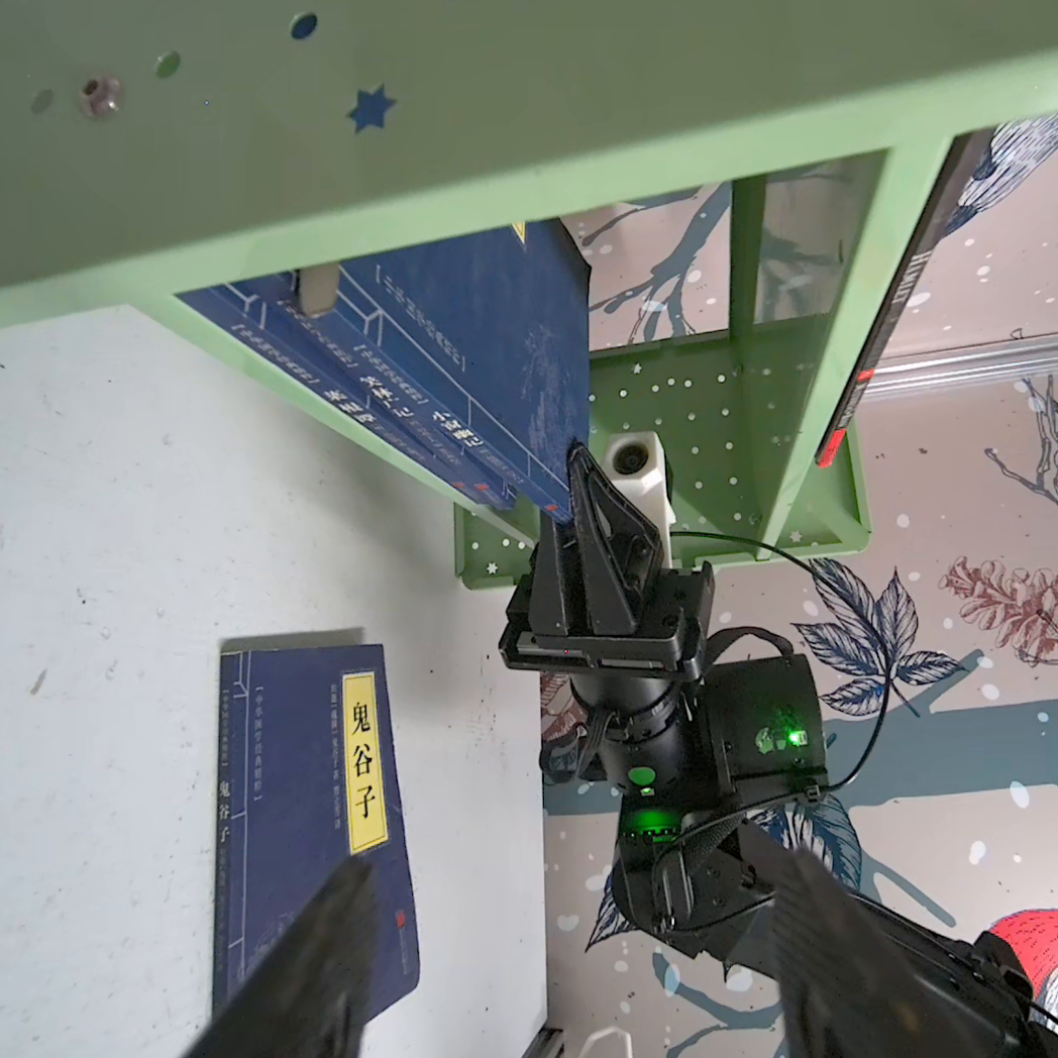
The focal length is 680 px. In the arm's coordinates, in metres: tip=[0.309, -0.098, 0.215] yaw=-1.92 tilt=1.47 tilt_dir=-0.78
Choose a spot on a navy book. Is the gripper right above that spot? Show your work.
Navy book: pixel (311, 794)
Going straight down, the gripper lands: left of the picture
Error right in the picture ~ 0.229 m
Error up in the picture ~ 0.085 m
Picture right, in the arm's axes = (cos(yaw), sin(yaw)) = (cos(-1.92), sin(-1.92)) = (-0.342, -0.940)
Picture up, in the arm's axes = (-sin(yaw), cos(yaw)) = (0.940, -0.342)
Move = error right * picture right + error up * picture up = 0.229 * (-0.342, -0.940) + 0.085 * (0.940, -0.342) = (0.002, -0.244) m
Goal = tip + move = (0.309, -0.098) + (0.002, -0.244) = (0.311, -0.342) m
Length of the move = sqrt(0.002**2 + (-0.244)**2) = 0.244 m
Lined up (within 0.02 m)? 0.244 >= 0.02, so no
